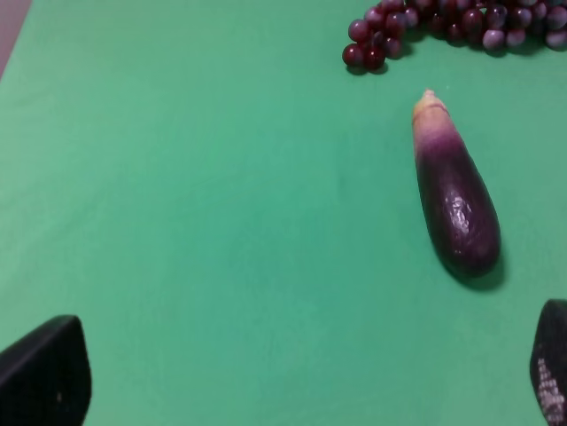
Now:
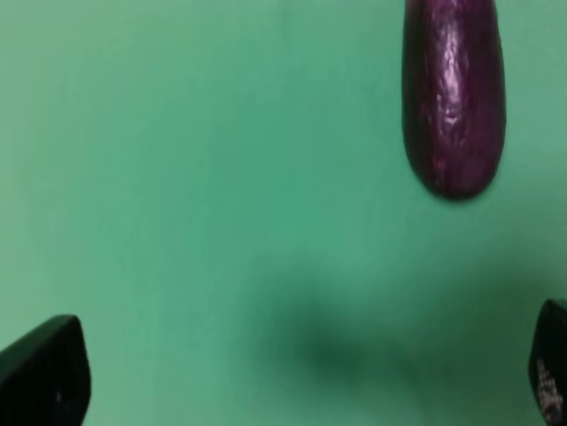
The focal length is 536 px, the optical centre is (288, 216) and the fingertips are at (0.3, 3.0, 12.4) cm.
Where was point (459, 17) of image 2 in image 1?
[448, 156]
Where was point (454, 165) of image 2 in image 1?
[466, 238]
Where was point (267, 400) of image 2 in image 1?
out of view
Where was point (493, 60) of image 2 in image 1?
[477, 179]
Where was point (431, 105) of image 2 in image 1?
[443, 204]
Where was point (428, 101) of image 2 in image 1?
[440, 203]
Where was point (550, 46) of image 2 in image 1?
[518, 184]
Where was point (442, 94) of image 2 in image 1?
[448, 197]
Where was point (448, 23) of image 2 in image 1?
[442, 160]
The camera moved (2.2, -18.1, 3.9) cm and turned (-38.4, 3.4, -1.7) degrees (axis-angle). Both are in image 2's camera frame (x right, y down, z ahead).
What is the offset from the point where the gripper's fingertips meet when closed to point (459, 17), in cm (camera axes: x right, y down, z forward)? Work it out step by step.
In image 1: (448, 156)
Lens distortion: small
Without the rotation = (448, 156) rotated by (38.4, -3.4, 1.7) degrees = (477, -302)
Shift in y = -302 - 17 = -319 px
Pixels from centre = -302 - 216 = -518 px
Depth = (focal length * move down - pixels from centre * move ahead) / shift = (536 * (-18.1) - (-518) * 3.9) / (-319) = (-9701.6 - (-2020.2)) / (-319) = -7681.4 / (-319) = 24.1 cm
Right of the camera: about 7.6 cm
Down from the camera: about -8.8 cm
From the fingertips = (right, down, depth) - fingertips = (7.6, -8.8, 24.1) - (0.3, 3.0, 12.4) = (7.3, -11.8, 11.7) cm
Between the fingers? no
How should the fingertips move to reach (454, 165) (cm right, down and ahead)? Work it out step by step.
In image 1: (466, 238)
Lens distortion: small
Without the rotation = (466, 238) rotated by (38.4, -3.4, 1.7) degrees = (472, -163)
Shift in y = -163 - 165 = -328 px
Pixels from centre = -163 - 216 = -379 px
Depth = (focal length * move down - pixels from centre * move ahead) / shift = (536 * (-18.1) - (-379) * 3.9) / (-328) = (-9701.6 - (-1478.1)) / (-328) = -8223.5 / (-328) = 25.1 cm
Right of the camera = (x - centre x) * depth / focal length = (454 - 288) * 25.1 / 536 = 7.8 cm
Down from the camera = (y - centre y) * depth / focal length = (165 - 216) * 25.1 / 536 = -2.4 cm
From the fingertips = (right, down, depth) - fingertips = (7.8, -2.4, 25.1) - (0.3, 3.0, 12.4) = (7.5, -5.4, 12.7) cm
Between the fingers? no
